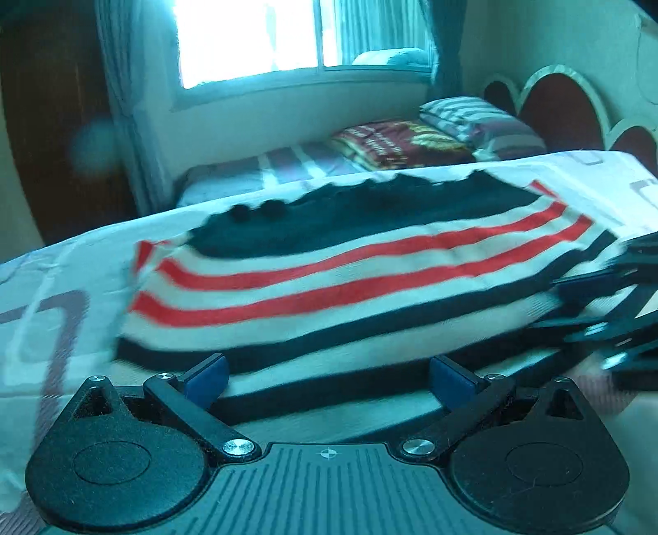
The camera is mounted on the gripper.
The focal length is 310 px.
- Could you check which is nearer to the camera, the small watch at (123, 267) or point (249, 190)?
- I don't see the small watch anywhere in the frame.
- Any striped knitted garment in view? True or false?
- true
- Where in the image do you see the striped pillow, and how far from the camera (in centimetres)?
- (477, 119), 120.7 cm
